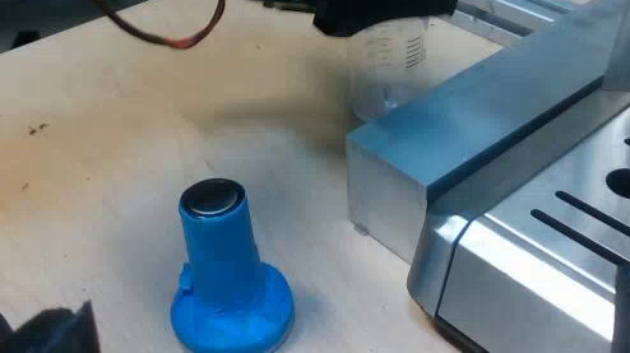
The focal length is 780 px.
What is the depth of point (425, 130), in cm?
34.5
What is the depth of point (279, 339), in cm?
31.4
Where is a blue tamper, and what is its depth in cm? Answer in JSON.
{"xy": [228, 280], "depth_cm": 29.9}
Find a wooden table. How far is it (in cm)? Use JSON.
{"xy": [72, 185], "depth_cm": 40.7}
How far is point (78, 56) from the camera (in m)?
0.512
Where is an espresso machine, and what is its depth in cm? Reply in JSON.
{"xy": [517, 159], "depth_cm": 32.5}
